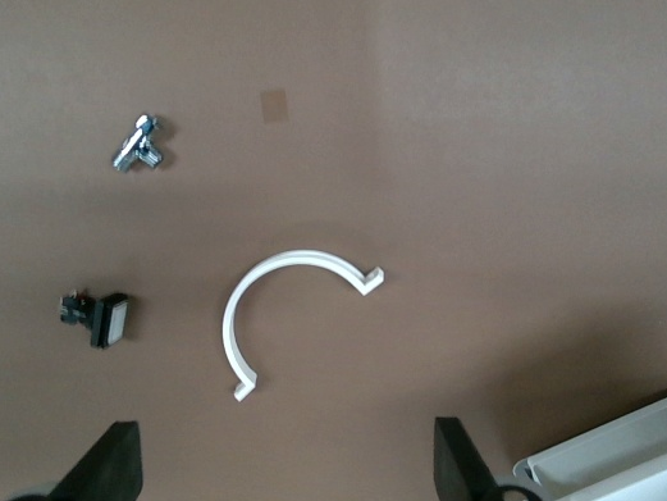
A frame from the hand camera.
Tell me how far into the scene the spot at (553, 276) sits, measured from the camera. about 512mm
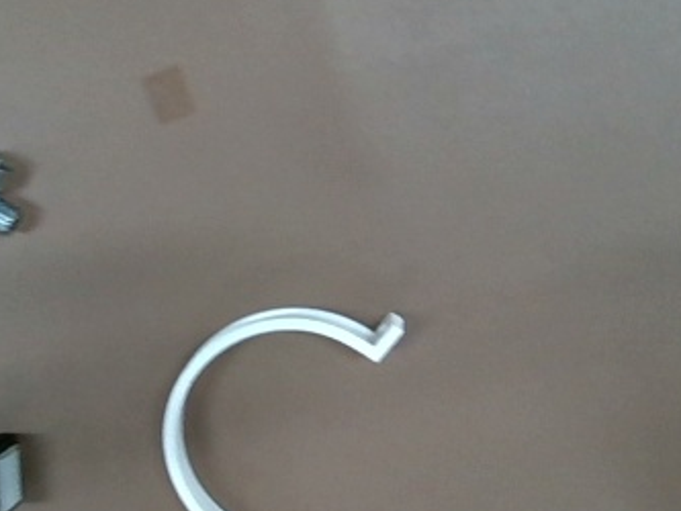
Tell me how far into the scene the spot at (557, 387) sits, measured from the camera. about 502mm
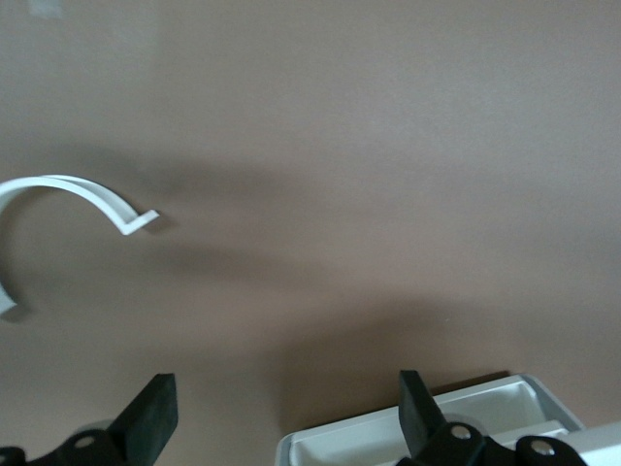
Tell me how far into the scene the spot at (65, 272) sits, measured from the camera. about 359mm
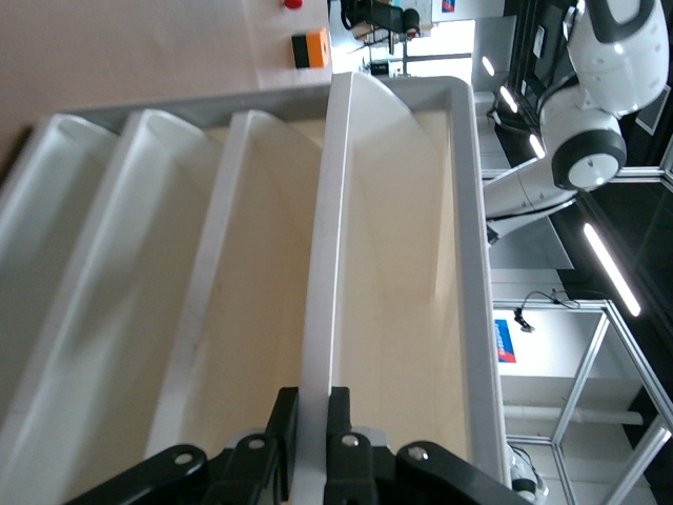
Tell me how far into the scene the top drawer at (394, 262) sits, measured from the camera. about 349mm
